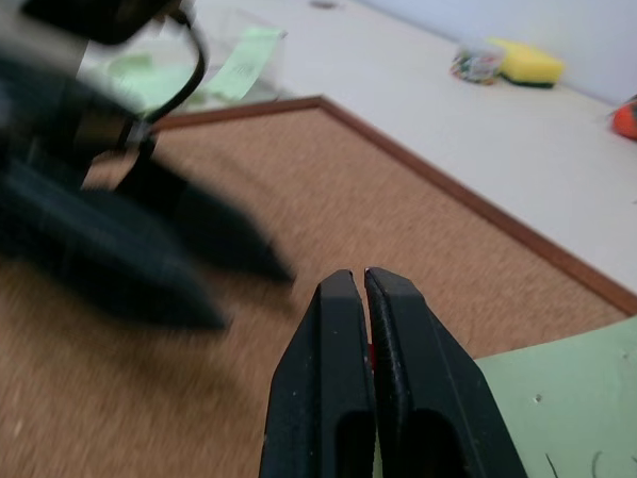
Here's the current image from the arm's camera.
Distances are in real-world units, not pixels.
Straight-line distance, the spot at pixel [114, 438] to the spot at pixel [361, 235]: 0.139 m.
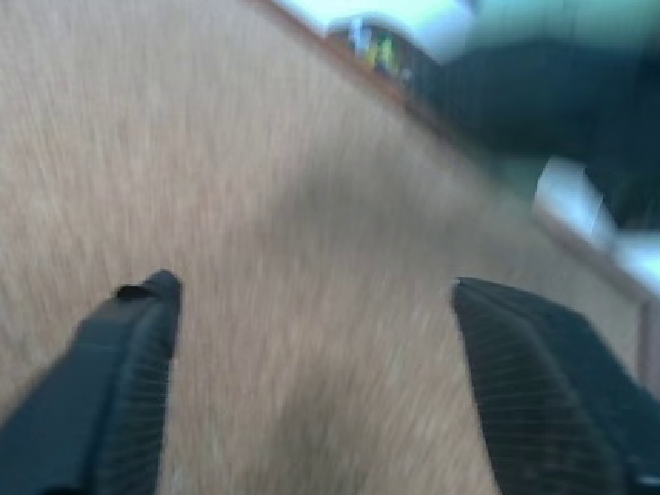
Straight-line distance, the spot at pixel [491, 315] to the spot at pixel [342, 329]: 0.090 m.
